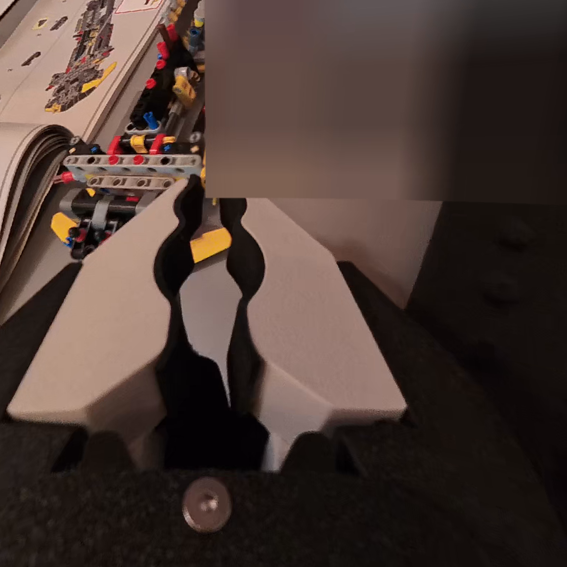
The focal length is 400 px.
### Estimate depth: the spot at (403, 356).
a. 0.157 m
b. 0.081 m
b. 0.081 m

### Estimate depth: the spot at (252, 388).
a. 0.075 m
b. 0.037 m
a. 0.075 m

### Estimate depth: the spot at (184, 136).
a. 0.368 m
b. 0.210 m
b. 0.210 m

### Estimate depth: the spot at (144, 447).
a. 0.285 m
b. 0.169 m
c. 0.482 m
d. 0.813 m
b. 0.169 m

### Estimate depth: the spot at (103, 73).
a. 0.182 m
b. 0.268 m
b. 0.268 m

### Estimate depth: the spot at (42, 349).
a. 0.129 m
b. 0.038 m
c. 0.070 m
c. 0.070 m

